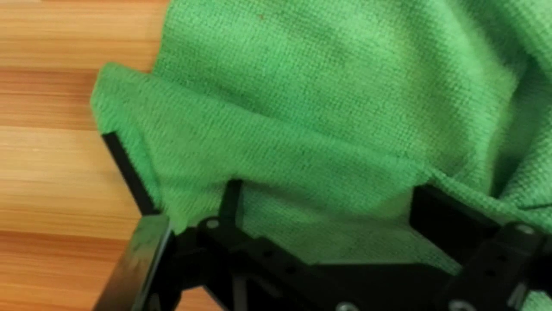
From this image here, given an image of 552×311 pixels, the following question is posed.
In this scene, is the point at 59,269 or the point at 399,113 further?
the point at 59,269

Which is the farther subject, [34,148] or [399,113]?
[34,148]

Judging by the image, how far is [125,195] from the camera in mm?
166

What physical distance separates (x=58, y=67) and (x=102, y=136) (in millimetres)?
44

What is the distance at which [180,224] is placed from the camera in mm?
159

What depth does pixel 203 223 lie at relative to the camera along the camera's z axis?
0.113 meters

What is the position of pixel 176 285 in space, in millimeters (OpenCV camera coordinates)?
(-35, 45, 111)

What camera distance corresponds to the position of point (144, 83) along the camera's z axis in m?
0.151

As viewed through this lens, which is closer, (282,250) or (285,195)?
(282,250)

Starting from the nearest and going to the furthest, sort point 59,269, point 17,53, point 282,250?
point 282,250
point 17,53
point 59,269

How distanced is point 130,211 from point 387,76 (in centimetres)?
14.5

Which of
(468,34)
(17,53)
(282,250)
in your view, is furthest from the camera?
(17,53)

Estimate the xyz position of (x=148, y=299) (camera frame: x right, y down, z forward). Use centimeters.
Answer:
(-3.3, 3.7, 8.2)

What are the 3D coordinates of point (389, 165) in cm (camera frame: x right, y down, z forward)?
(5.1, 0.4, 14.4)

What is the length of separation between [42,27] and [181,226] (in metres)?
0.119

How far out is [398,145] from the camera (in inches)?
5.72

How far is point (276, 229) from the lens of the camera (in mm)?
156

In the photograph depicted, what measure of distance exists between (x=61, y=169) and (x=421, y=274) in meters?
0.176

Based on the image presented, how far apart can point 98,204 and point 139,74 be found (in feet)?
0.242

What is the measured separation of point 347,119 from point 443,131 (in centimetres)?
4.2

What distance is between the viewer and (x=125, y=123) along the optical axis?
0.155 meters

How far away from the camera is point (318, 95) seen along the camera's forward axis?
0.473 ft

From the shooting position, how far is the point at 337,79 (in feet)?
0.465
